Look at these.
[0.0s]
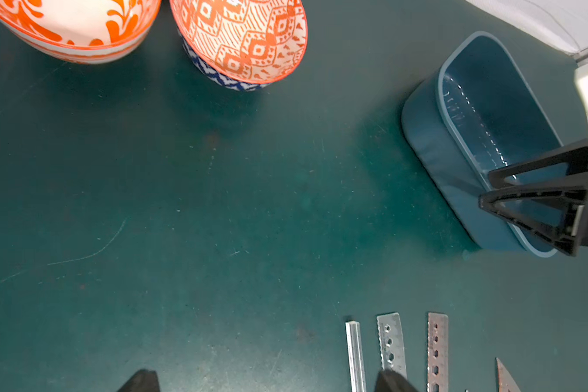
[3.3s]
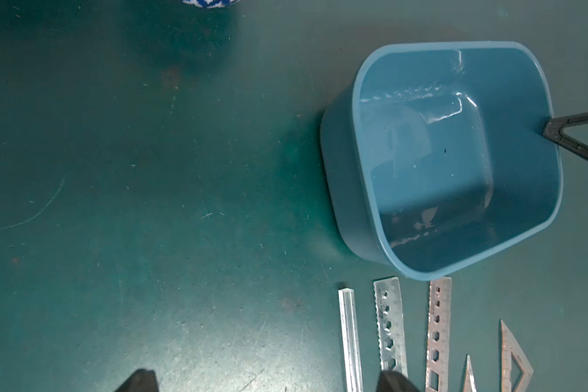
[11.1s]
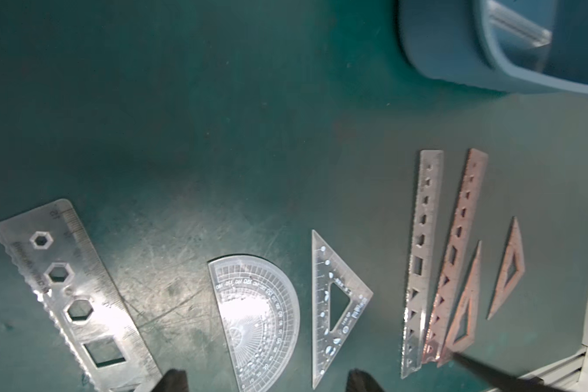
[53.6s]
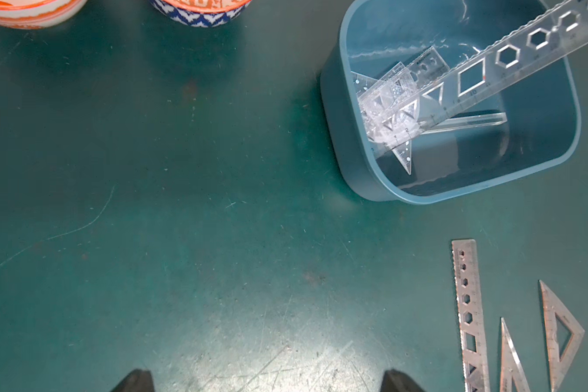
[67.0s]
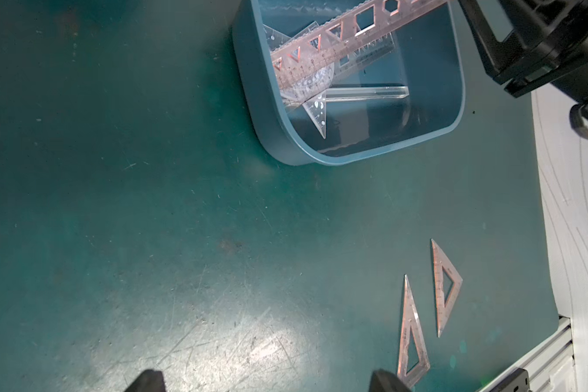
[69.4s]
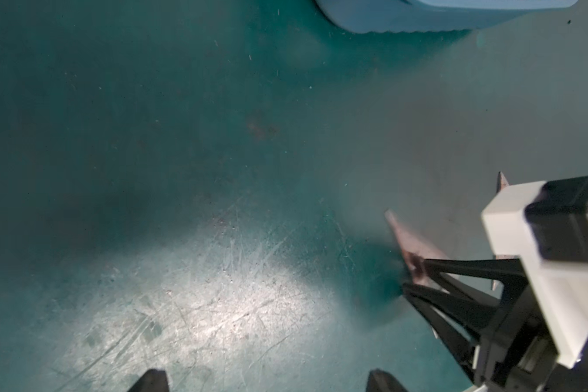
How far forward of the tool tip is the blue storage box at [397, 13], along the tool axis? about 5.9 inches
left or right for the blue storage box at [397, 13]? right
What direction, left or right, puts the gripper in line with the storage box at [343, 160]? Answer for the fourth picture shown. right
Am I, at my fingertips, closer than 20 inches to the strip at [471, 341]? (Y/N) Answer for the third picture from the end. Y
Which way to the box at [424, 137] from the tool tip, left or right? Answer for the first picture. right
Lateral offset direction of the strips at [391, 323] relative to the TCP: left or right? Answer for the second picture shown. right
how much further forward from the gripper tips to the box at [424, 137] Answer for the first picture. about 11.1 inches
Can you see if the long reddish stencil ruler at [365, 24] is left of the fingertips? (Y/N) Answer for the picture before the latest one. N
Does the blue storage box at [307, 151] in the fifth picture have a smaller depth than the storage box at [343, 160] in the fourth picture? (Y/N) Y
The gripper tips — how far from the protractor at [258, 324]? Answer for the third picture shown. about 4.2 inches
